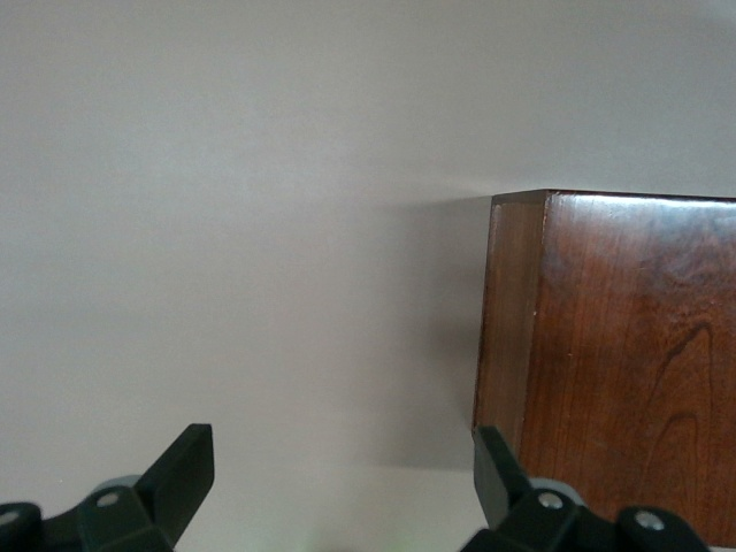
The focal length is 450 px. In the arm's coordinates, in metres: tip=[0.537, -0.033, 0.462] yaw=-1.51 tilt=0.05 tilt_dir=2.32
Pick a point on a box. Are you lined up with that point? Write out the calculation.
Box: at (621, 358)
Spot straight below the gripper: (377, 285)
Gap right in the picture ≈ 0.235 m
Gap up in the picture ≈ -0.045 m
Picture right, in the arm's axes = (cos(yaw), sin(yaw)) = (cos(-1.51), sin(-1.51)) = (0.061, -0.998)
Picture up, in the arm's axes = (-sin(yaw), cos(yaw)) = (0.998, 0.061)
Move = gap right · picture right + gap up · picture up = 0.235 · (0.061, -0.998) + (-0.045) · (0.998, 0.061) = (-0.031, -0.237) m
Goal = tip + move = (0.537, -0.033) + (-0.031, -0.237) = (0.506, -0.270) m
Distance to move = √((-0.031)² + (-0.237)²) = 0.239 m
Lined up (within 0.02 m)? 0.239 ≥ 0.02, so no
